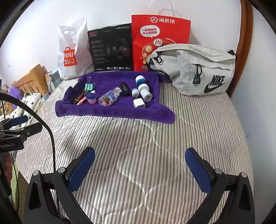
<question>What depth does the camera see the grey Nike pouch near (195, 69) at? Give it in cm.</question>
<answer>The range from the camera to the grey Nike pouch near (195, 69) is 27.6 cm.</answer>
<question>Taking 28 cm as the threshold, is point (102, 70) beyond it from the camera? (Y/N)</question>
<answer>Y</answer>
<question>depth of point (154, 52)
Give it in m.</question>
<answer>From the viewpoint of this photo, point (154, 52) is 0.338 m away.</answer>
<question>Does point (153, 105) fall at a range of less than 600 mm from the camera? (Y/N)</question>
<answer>Y</answer>
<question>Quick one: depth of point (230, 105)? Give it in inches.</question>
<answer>The depth of point (230, 105) is 13.0 in.</answer>
